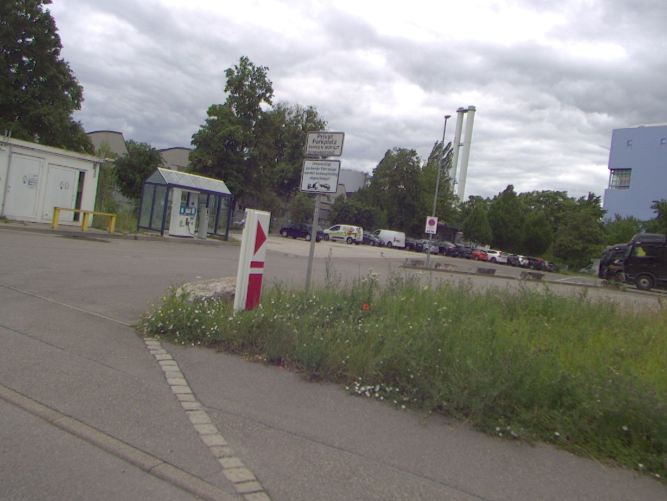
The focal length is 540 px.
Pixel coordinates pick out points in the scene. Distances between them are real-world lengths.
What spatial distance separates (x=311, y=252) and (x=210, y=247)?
774 cm

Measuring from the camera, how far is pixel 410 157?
230ft

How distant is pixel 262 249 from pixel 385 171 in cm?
6542

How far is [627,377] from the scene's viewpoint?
15.2 feet

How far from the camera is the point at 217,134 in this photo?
44.1 m

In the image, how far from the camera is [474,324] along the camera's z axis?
576cm

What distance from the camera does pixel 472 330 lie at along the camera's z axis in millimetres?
5495

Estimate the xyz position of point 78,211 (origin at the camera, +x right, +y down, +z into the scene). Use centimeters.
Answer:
(-1028, -150, 2130)

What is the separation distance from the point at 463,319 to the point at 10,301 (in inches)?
233

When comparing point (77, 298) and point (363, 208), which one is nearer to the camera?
point (77, 298)

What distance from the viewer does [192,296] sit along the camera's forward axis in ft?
22.3

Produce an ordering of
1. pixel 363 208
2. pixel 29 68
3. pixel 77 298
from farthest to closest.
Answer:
pixel 363 208, pixel 29 68, pixel 77 298

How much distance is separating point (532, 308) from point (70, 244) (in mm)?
14989

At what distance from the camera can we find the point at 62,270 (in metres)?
10.6

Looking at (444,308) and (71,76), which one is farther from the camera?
(71,76)

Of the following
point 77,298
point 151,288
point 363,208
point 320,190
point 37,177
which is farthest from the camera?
point 363,208

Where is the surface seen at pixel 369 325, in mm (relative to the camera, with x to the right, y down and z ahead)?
(367, 737, 5528)

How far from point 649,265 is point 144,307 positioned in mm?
39012

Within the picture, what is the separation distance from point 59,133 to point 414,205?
49.3 meters

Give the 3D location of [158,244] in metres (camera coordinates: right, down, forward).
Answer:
(-7.70, -0.28, 23.30)

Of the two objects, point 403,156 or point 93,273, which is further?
point 403,156

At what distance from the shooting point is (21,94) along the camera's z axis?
2737 centimetres

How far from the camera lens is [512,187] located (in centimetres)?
8039
